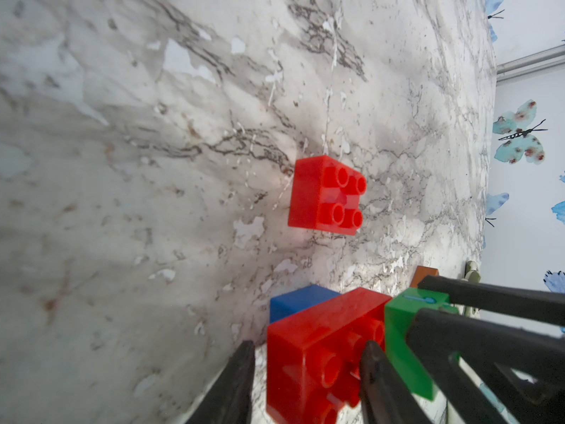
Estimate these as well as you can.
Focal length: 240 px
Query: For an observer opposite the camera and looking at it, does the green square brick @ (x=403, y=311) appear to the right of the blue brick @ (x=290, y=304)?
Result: no
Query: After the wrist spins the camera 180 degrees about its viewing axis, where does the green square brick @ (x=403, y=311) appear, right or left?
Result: left
